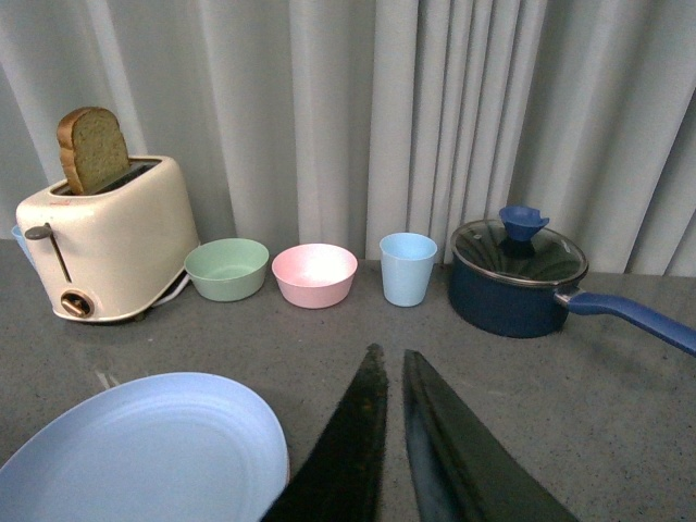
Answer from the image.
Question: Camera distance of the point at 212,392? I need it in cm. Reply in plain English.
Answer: Measured from the camera, the point at 212,392 is 41.3 cm away.

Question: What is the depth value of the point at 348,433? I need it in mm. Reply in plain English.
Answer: The point at 348,433 has a depth from the camera of 71 mm.

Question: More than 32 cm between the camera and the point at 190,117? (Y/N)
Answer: Y

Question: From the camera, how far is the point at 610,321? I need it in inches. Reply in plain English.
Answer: The z-distance from the camera to the point at 610,321 is 21.7 in.

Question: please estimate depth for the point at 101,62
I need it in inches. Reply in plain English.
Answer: The point at 101,62 appears at a camera distance of 23.5 in.

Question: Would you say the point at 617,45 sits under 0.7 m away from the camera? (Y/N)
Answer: Y

